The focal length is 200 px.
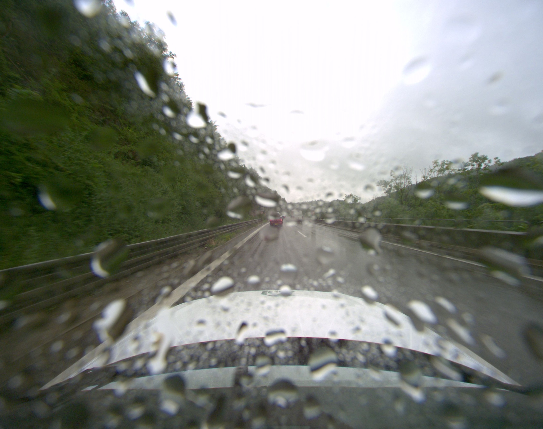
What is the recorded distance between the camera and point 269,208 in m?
46.8

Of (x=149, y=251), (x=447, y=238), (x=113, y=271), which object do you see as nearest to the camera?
(x=113, y=271)

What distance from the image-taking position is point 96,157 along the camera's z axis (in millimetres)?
7170

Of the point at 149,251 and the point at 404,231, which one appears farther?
the point at 404,231

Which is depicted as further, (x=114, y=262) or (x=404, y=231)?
(x=404, y=231)

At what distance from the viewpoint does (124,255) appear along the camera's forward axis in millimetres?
4394

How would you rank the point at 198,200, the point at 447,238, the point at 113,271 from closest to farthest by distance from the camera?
1. the point at 113,271
2. the point at 447,238
3. the point at 198,200

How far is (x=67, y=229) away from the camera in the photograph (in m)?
5.37

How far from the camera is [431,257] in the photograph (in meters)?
7.03

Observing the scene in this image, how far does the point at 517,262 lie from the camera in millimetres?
5854

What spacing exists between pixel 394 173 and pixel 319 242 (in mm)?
21653

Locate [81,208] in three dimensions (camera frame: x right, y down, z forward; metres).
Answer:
(-5.55, -0.14, 5.83)

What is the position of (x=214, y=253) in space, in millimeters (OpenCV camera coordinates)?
(-2405, 1564, 8088)

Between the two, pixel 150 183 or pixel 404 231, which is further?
pixel 404 231

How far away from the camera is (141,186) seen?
8.75 m

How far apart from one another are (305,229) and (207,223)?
3484 centimetres

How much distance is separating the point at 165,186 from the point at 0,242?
6523mm

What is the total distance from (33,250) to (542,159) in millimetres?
29077

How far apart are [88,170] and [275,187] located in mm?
41412

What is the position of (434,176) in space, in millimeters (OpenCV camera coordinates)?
(18339, -4167, 23453)

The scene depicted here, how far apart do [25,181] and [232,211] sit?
22069 mm

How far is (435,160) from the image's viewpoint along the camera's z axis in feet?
76.5

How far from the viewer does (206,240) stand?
9.34 metres
